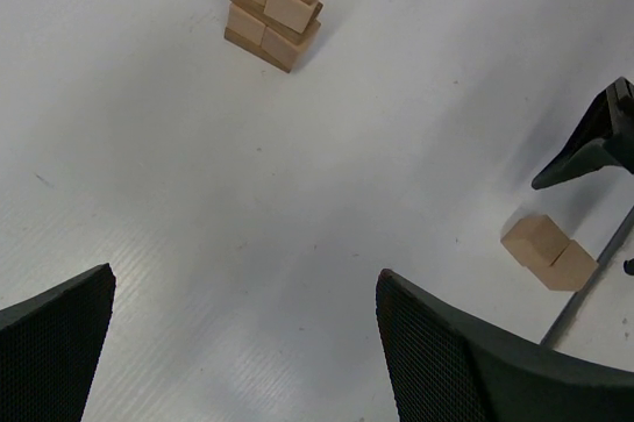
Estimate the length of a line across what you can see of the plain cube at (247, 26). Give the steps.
True size: about 2.8 cm
Edge pixels: (229, 15), (262, 36)
Size in pixels = sqrt((262 - 229)^2 + (36 - 15)^2) = 39 px
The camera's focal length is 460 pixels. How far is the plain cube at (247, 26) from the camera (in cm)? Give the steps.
Distance = focal length * true size / size in pixels = 460 * 2.8 / 39 = 33.0 cm
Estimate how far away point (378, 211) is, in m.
0.37
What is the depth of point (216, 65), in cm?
36.0
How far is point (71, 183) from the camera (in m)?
0.33
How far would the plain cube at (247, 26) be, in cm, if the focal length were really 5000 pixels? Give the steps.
Distance = focal length * true size / size in pixels = 5000 * 2.8 / 39 = 359.0 cm
